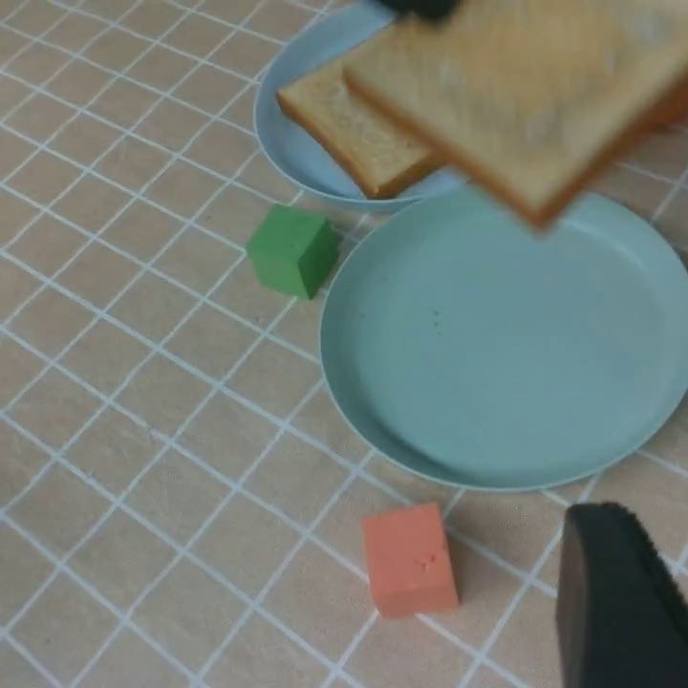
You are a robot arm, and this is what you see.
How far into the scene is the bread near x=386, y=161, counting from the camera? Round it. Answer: 20 in.
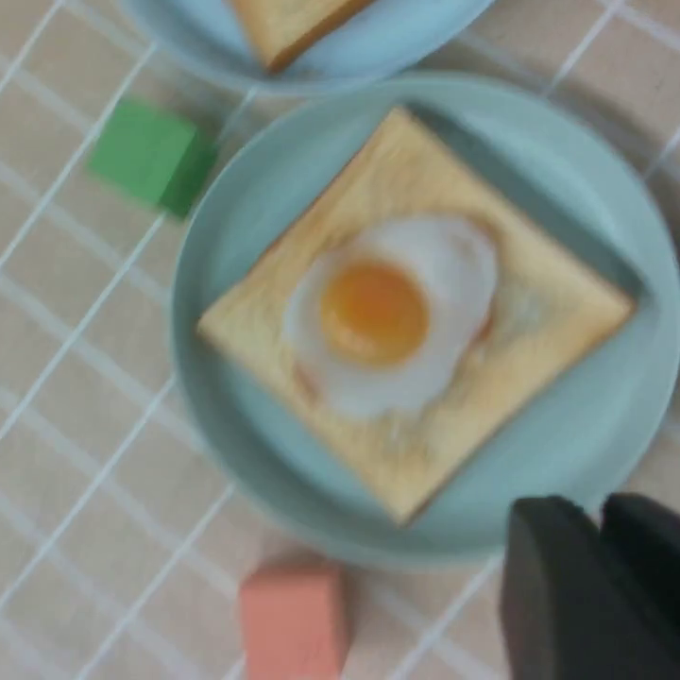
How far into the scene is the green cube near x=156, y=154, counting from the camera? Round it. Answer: 13 in.
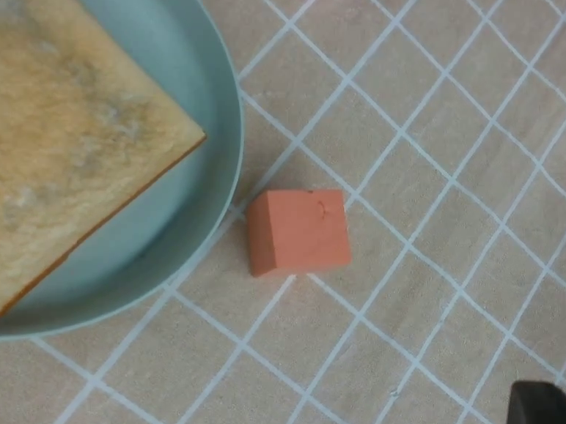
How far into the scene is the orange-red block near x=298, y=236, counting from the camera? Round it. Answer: 11 in.
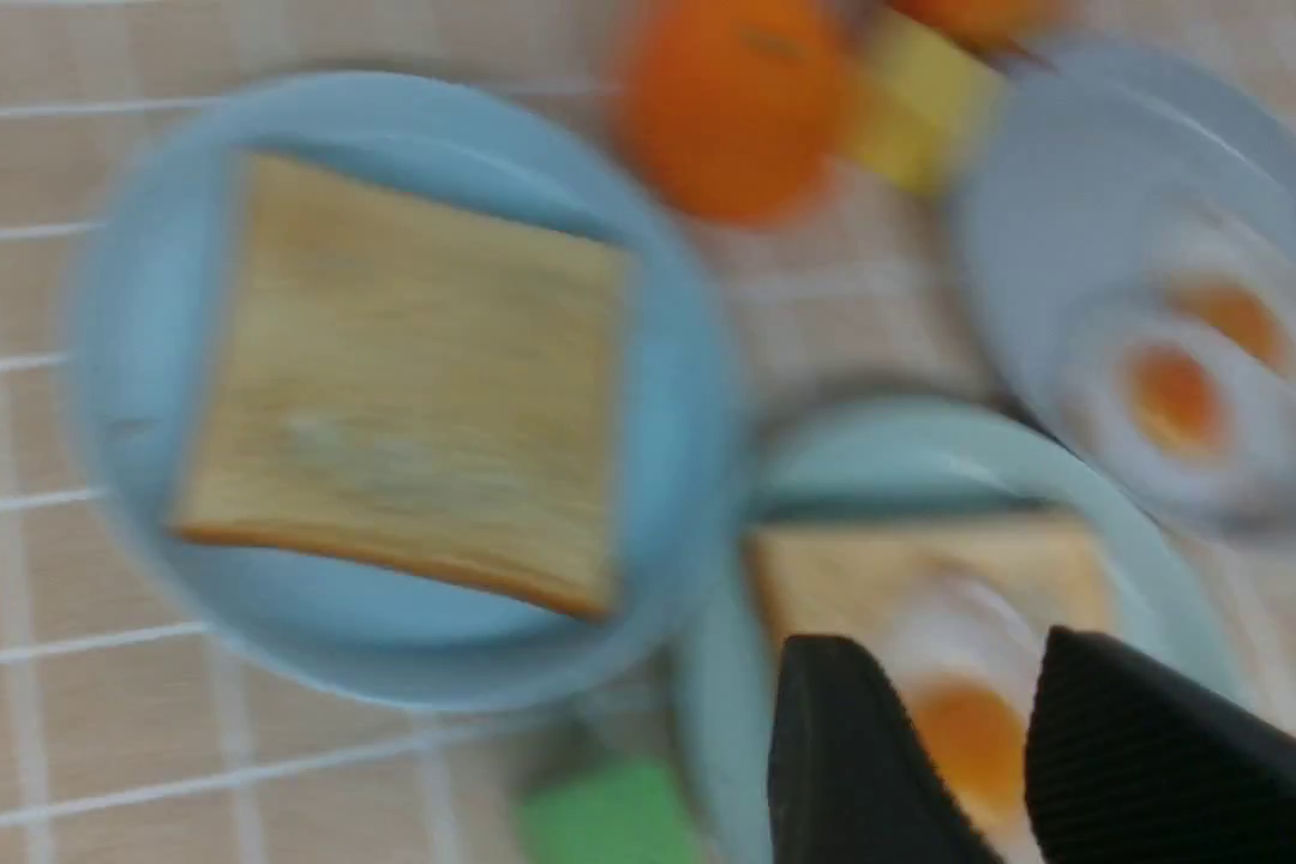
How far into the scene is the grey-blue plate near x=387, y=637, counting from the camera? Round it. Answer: 11 in.
